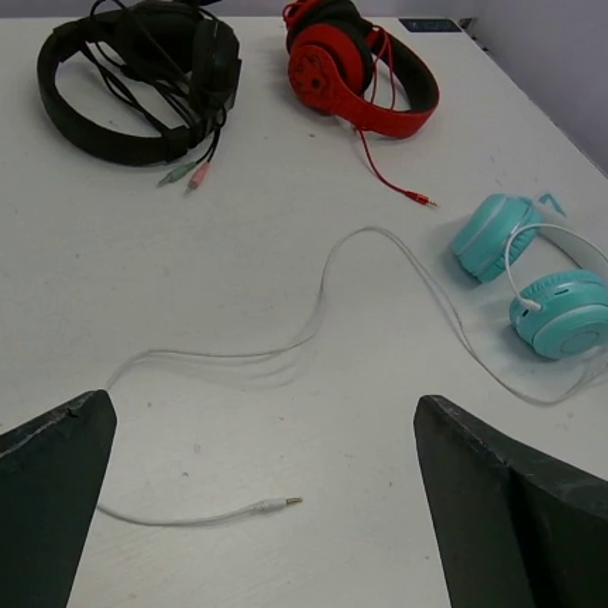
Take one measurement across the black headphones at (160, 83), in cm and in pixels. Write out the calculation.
Real size ≈ 17.6 cm
Edge pixels: (38, 83), (237, 83)
Size in the image = 237 − 38 = 199 px
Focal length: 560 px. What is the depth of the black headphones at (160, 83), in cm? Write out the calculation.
Distance from the camera = focal length × real size ÷ size in the image = 560 × 17.6 ÷ 199 = 49.5 cm
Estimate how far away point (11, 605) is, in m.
0.097
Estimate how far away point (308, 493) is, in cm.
38.3
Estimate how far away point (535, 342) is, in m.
0.483
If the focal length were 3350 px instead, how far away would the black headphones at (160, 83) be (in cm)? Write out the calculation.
Distance from the camera = focal length × real size ÷ size in the image = 3350 × 17.6 ÷ 199 = 296.3 cm
